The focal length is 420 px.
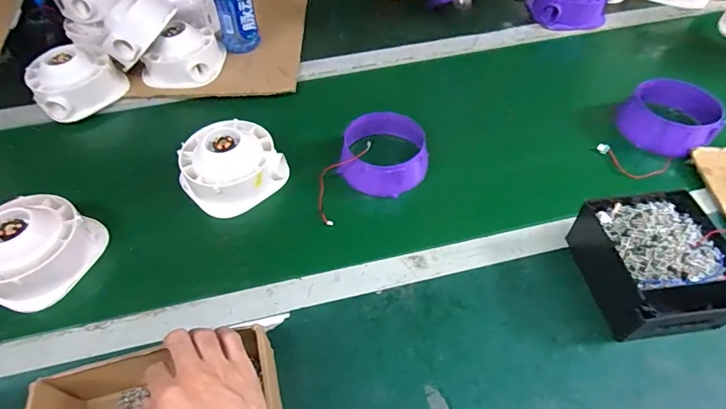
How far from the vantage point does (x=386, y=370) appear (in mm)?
429

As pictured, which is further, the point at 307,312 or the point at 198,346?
the point at 307,312

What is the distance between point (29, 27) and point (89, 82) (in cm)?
24.8

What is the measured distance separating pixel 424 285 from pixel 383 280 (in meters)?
0.048

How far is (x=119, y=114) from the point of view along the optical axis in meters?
0.721

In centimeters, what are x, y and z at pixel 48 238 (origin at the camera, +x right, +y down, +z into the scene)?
(-37.5, 4.1, 49.4)

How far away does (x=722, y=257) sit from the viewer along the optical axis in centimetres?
44.3

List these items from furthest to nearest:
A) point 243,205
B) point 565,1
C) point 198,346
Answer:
point 565,1
point 243,205
point 198,346

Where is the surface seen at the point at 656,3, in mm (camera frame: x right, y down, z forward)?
(620, -424, 914)

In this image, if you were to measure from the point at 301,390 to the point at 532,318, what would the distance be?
0.850 feet

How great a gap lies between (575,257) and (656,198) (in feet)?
0.364

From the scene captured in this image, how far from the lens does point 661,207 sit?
0.486 m

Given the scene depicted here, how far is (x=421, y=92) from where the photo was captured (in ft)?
2.788

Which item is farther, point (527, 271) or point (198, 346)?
point (527, 271)

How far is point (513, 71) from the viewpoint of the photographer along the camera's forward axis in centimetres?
88.6

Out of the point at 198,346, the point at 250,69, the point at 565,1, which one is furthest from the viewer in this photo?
the point at 565,1

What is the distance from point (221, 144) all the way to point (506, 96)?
2.048 feet

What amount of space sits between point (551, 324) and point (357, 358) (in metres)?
0.213

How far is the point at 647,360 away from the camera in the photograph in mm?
431

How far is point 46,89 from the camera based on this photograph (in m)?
0.670

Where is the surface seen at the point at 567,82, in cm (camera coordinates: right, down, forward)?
(43.8, -26.1, 92.2)

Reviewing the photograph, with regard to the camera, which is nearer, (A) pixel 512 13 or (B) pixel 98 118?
(B) pixel 98 118

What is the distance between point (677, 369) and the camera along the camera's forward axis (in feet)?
1.397
